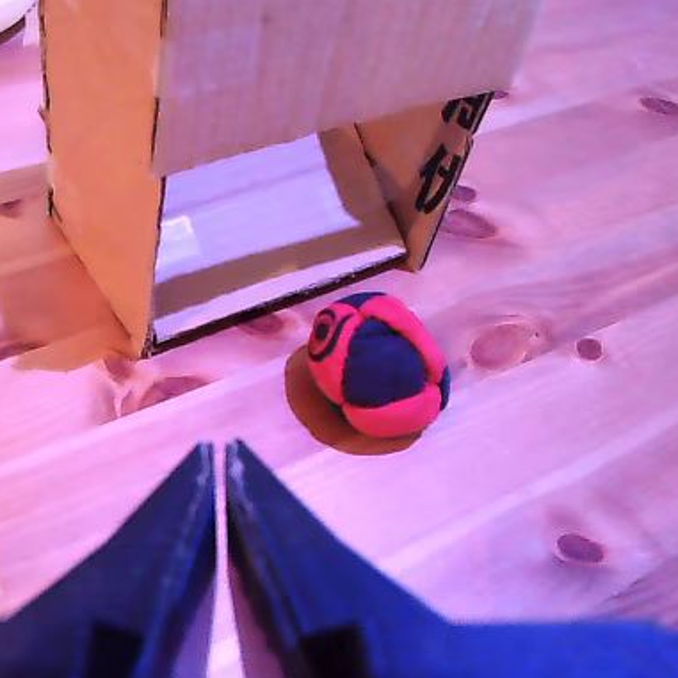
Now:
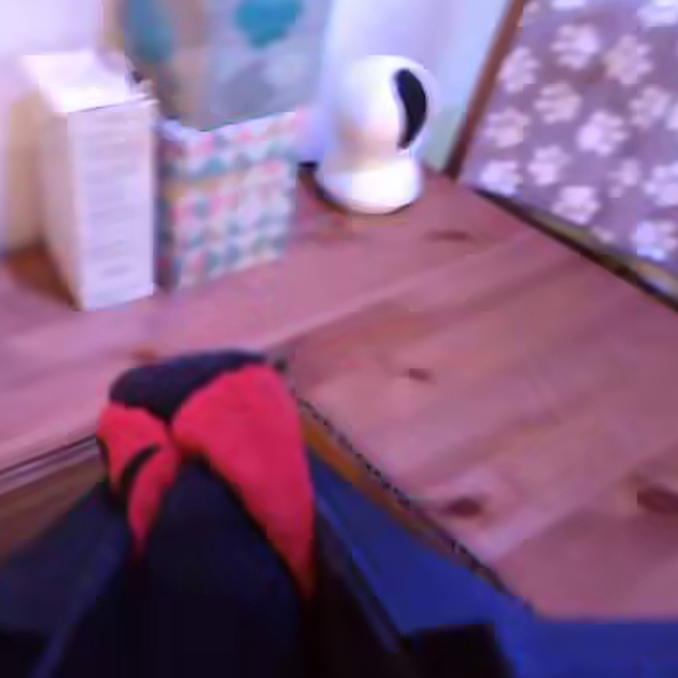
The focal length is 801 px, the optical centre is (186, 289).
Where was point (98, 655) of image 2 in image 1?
on the gripper
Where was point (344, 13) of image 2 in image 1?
out of view
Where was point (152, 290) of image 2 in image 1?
out of view
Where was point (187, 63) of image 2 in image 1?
out of view
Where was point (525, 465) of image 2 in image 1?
[549, 72]
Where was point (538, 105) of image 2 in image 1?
out of view
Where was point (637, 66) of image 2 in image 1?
out of view
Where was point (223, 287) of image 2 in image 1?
out of view
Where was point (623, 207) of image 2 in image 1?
out of view
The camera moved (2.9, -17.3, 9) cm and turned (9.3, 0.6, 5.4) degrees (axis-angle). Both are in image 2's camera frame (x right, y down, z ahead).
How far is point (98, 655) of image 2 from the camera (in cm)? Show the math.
Match in image 1: it moves with the camera, so can't triangulate
Estimated depth ≈ 8.6 cm
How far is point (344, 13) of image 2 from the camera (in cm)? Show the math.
Match in image 1: out of view, so can't triangulate
Estimated depth ≈ 62.5 cm
